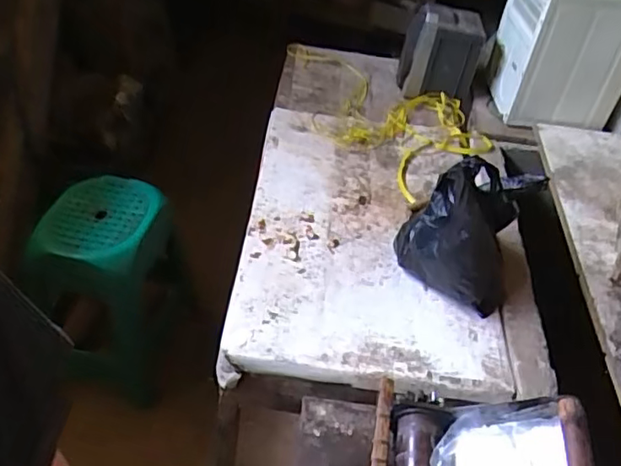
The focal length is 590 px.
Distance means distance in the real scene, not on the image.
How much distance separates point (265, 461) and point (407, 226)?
72.1 cm

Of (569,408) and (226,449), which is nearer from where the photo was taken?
(569,408)

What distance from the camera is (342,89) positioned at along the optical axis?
1.771 meters

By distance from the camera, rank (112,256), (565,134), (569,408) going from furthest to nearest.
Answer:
(565,134) → (112,256) → (569,408)

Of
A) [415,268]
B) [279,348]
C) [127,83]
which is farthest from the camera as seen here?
[127,83]

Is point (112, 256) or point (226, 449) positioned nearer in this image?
point (112, 256)

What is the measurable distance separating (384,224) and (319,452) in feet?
1.907

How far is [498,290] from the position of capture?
119.9cm

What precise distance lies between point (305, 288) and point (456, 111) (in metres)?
0.900

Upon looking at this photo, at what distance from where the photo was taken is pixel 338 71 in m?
1.808

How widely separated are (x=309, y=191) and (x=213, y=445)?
688mm

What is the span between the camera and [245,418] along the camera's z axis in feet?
5.035

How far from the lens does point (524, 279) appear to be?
1.276 m

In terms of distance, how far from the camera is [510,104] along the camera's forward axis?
173.5 centimetres

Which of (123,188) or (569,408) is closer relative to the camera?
(569,408)

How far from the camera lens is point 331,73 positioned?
180.3cm

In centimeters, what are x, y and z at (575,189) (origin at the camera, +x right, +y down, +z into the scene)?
(69.9, -11.5, 155.3)

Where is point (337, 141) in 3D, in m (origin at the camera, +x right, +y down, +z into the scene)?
(0.074, -0.249, 1.596)

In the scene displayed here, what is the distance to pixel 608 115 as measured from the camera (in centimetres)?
169.2

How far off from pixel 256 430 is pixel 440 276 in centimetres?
67.6

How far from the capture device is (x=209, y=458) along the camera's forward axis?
4.839 feet

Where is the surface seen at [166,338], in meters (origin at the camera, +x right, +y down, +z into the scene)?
(-0.449, 0.328, 1.834)

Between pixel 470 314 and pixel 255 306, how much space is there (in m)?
0.425
